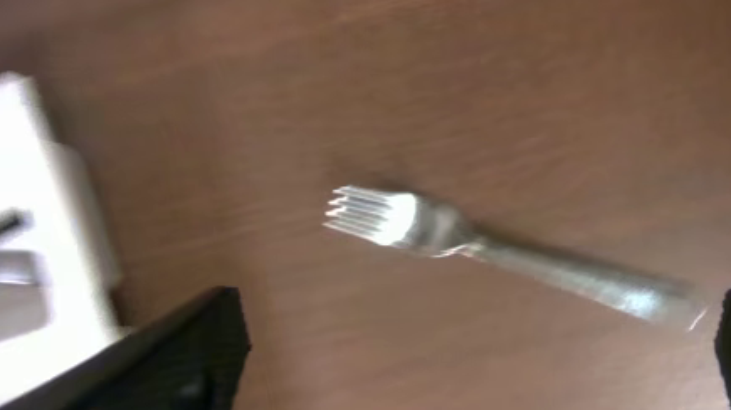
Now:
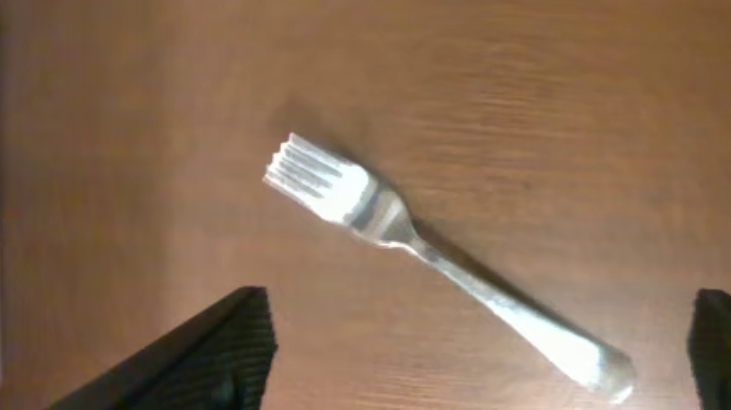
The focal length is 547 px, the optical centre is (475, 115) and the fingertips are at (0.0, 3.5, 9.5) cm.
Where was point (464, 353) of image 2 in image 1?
[544, 326]
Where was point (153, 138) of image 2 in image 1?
[233, 218]
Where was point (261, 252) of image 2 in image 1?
[346, 292]
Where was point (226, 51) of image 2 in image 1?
[266, 131]
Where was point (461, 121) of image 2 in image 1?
[477, 129]
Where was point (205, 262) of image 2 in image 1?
[304, 314]
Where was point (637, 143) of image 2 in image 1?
[637, 99]
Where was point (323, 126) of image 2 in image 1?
[363, 169]
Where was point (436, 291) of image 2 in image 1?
[500, 280]
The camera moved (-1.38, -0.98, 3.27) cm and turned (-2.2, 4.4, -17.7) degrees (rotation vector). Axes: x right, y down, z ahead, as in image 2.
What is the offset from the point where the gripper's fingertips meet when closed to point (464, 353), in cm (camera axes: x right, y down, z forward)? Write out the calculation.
Match in image 1: (544, 326)
Lens distortion: small
Corrected for the turn = (544, 326) rotated by (2.2, -4.4, 17.7) degrees = (439, 306)
Parallax in y = 306 − 353 = -47 px
Pixels from centre = 306 − 115 = 191 px
Depth = (focal length × move down − pixels from centre × move ahead) / parallax = (547 × (-0.98) − 191 × 3.27) / (-47) = (-536.06 − 624.57) / (-47) = -1160.63 / (-47) = 24.7 cm
Right of the camera = (x − centre x) × depth / focal length = (464 − 475) × 24.7 / 547 = -0.5 cm
Down from the camera = (y − centre y) × depth / focal length = (353 − 115) × 24.7 / 547 = 10.7 cm
From the fingertips = (right, down, depth) − fingertips = (-0.5, 10.7, 24.7) − (0.0, 3.5, 9.5) = (-0.5, 7.2, 15.2) cm
Between the fingers? no
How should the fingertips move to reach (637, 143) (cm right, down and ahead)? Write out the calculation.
Match in image 1: (637, 99)
Lens distortion: small
Corrected for the turn = (637, 99) rotated by (2.2, -4.4, 17.7) degrees = (593, 122)
Parallax in x = 593 − 637 = -44 px
Pixels from centre = 593 − 475 = 118 px
Depth = (focal length × move right − pixels from centre × move ahead) / parallax = (547 × (-1.38) − 118 × 3.27) / (-44) = (-754.86 − 385.86) / (-44) = -1140.72 / (-44) = 25.9 cm
Right of the camera = (x − centre x) × depth / focal length = (637 − 475) × 25.9 / 547 = 7.7 cm
Down from the camera = (y − centre y) × depth / focal length = (143 − 115) × 25.9 / 547 = 1.3 cm
From the fingertips = (right, down, depth) − fingertips = (7.7, 1.3, 25.9) − (0.0, 3.5, 9.5) = (7.7, -2.2, 16.4) cm
Between the fingers? no
